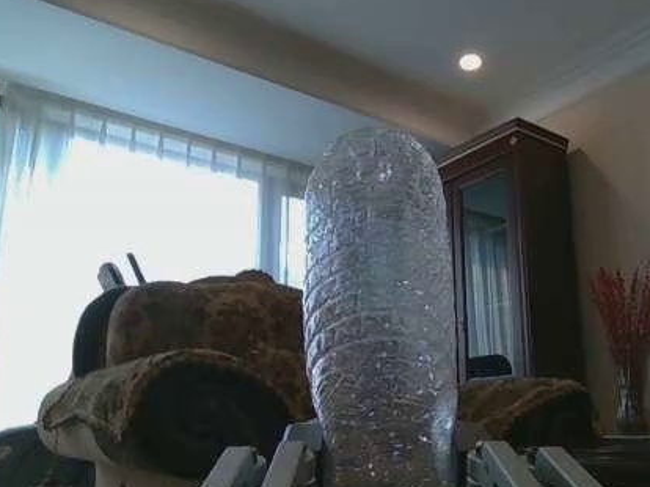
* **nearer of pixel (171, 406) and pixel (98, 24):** pixel (171, 406)
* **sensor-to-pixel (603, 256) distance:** 3.0 m
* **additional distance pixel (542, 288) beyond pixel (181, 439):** 2.0 m
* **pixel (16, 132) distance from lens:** 3.5 m
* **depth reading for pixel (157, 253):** 3.8 m
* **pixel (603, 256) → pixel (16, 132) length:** 3.2 m
